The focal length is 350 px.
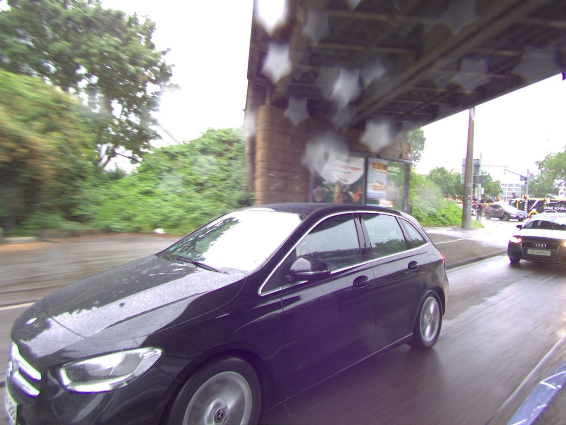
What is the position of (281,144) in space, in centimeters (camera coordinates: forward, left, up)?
(1329, 8, 249)

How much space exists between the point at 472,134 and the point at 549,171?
56862 millimetres

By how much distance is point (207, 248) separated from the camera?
11.9 feet

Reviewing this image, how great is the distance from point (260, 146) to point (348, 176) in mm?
4931

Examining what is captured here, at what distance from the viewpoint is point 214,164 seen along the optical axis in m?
18.8

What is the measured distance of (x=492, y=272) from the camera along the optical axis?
8398mm

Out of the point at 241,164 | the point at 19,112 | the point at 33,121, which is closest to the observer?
the point at 33,121

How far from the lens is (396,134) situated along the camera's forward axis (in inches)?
805

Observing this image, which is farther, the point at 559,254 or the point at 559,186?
the point at 559,186

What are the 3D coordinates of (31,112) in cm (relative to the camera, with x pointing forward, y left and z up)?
(979, 724, 276)

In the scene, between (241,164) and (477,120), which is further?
(477,120)

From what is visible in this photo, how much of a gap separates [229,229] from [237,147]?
17159 mm

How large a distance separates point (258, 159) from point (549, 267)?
916 centimetres

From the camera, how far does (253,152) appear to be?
14.6m

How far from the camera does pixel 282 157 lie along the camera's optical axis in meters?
13.3

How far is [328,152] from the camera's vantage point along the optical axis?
15006 mm

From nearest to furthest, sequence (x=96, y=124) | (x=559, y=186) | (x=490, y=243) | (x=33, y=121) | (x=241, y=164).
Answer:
1. (x=33, y=121)
2. (x=490, y=243)
3. (x=241, y=164)
4. (x=96, y=124)
5. (x=559, y=186)

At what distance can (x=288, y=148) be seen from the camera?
13.6 metres

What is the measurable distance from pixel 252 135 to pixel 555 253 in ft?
34.9

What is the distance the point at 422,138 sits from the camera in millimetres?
51499

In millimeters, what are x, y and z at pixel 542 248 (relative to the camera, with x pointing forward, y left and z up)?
(9290, -6654, -881)

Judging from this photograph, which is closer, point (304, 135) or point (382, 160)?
point (304, 135)

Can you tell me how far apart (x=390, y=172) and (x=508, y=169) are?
31948 mm
